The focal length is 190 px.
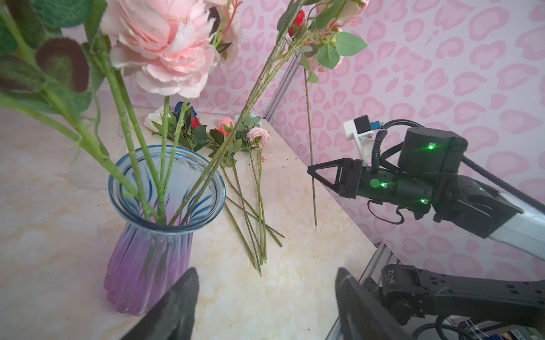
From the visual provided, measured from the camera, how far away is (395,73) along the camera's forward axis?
0.640 meters

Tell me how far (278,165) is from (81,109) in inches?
25.05

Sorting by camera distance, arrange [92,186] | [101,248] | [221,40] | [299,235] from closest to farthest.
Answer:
[221,40] → [101,248] → [92,186] → [299,235]

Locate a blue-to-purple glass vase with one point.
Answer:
(153, 235)

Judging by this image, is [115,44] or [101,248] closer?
[115,44]

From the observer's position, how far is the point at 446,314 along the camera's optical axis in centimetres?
34.1

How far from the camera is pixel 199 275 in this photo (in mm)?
343

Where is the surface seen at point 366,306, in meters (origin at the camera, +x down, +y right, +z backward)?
(0.045, 0.036, -0.067)

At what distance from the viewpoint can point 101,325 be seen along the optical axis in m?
0.249

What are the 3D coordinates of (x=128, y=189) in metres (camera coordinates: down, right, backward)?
(0.016, -0.119, -0.167)

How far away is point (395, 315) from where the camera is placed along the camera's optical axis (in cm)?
36.8

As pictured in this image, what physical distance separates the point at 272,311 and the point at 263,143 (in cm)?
48.3

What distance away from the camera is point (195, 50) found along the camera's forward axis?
131 millimetres

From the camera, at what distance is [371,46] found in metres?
0.675

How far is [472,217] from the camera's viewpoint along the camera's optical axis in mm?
267

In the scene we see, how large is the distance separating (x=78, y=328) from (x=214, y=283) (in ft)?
0.589

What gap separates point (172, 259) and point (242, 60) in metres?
0.678

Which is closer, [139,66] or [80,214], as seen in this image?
[139,66]
